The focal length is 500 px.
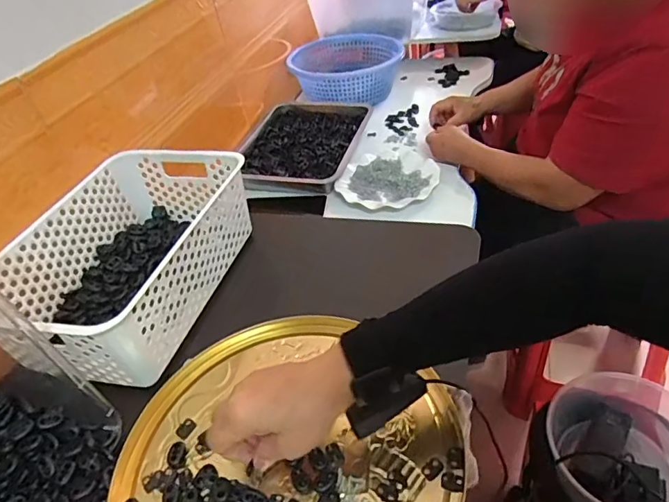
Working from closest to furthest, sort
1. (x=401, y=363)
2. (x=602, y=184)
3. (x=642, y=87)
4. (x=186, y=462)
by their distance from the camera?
(x=401, y=363)
(x=186, y=462)
(x=642, y=87)
(x=602, y=184)

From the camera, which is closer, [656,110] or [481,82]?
[656,110]

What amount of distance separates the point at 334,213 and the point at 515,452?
0.779 m

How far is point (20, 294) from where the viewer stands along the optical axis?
57.6 centimetres

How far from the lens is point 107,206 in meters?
0.693

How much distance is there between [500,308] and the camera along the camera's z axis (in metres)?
0.388

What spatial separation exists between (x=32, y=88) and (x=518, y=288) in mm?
574

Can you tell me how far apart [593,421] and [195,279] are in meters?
0.699

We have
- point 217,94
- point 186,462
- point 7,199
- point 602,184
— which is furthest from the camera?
point 217,94

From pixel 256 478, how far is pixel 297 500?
43 millimetres

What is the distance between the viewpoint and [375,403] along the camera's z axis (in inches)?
15.04

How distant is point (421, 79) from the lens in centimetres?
132.0

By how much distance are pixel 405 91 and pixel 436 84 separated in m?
0.080

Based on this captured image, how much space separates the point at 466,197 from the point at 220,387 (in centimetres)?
57.4

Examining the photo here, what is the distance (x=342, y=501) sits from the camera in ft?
1.317

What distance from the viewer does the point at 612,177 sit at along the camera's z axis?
0.713 meters

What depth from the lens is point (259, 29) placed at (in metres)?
1.457

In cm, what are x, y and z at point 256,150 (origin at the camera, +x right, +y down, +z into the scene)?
(-16.4, -21.3, 106.5)

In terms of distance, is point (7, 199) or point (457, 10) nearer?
point (7, 199)

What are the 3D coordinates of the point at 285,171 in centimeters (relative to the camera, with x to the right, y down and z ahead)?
(-9.7, -15.9, 100.6)

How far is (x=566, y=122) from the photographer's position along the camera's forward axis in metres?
0.700

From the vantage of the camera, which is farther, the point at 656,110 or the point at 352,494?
the point at 656,110

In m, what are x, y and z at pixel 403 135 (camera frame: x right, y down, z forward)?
(0.151, -0.253, 1.087)
